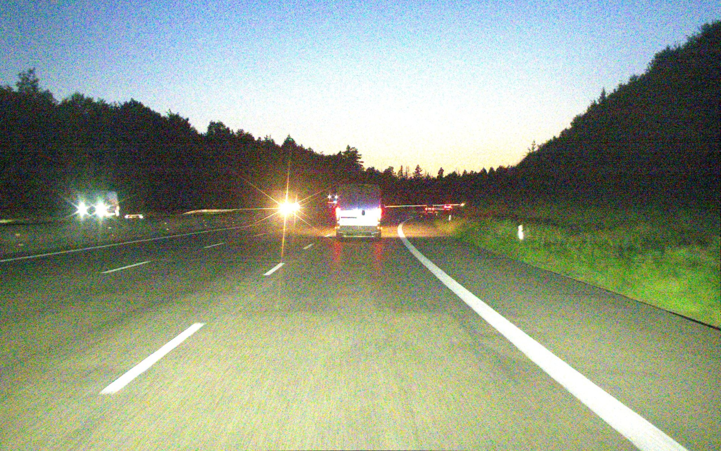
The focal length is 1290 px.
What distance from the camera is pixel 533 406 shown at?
10132mm

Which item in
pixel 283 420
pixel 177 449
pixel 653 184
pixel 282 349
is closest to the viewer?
pixel 177 449

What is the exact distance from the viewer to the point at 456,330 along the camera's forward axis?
54.0 feet

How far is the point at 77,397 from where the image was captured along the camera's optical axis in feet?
34.0

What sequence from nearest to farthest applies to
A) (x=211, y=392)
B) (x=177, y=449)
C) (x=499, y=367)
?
1. (x=177, y=449)
2. (x=211, y=392)
3. (x=499, y=367)

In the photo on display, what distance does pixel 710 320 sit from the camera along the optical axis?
18.1 meters

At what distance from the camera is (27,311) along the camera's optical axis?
60.7 ft

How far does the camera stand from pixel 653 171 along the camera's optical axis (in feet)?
180

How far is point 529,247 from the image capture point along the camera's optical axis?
40.6 metres

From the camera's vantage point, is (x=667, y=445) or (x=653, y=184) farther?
(x=653, y=184)

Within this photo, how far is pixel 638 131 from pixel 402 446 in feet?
236

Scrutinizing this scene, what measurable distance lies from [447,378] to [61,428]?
4.05 meters

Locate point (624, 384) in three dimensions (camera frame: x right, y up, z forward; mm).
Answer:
(2363, -1443, 11426)

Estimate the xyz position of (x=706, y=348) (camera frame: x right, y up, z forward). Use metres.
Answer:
(3.89, -1.42, 14.39)

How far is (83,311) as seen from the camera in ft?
60.1

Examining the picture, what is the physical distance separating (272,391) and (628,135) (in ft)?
233

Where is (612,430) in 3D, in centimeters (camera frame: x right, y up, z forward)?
(179, -147, 908)

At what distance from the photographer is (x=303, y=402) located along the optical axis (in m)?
10.3

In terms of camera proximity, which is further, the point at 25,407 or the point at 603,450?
the point at 25,407

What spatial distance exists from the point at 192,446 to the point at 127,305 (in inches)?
456

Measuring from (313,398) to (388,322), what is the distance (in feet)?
23.0

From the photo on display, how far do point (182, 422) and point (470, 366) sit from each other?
13.8 feet

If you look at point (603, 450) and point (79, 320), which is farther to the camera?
point (79, 320)
